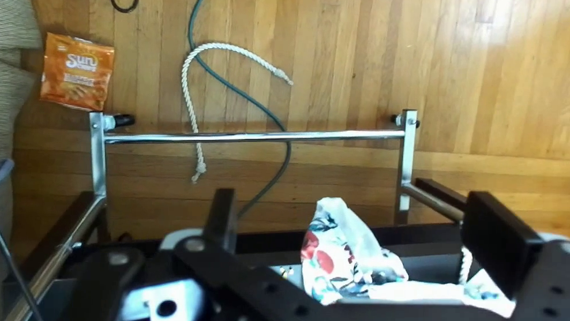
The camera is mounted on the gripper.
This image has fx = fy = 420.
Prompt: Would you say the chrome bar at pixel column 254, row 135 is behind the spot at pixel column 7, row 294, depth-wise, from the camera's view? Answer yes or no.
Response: Yes.

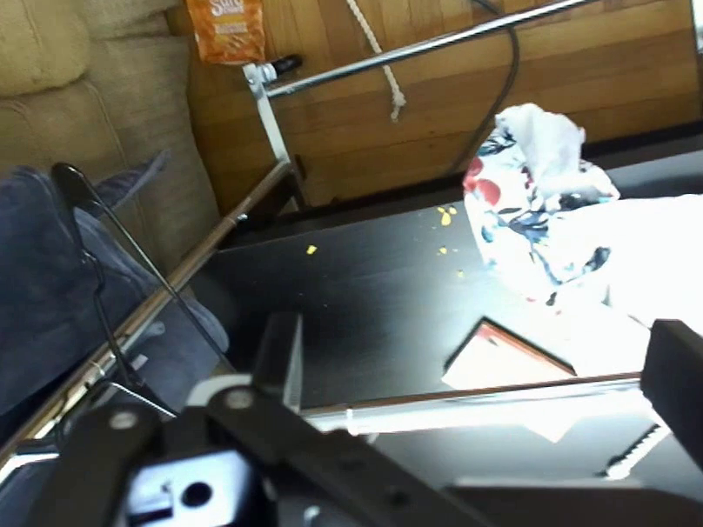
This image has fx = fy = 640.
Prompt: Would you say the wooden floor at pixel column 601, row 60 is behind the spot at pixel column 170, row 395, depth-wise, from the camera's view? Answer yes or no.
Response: Yes.

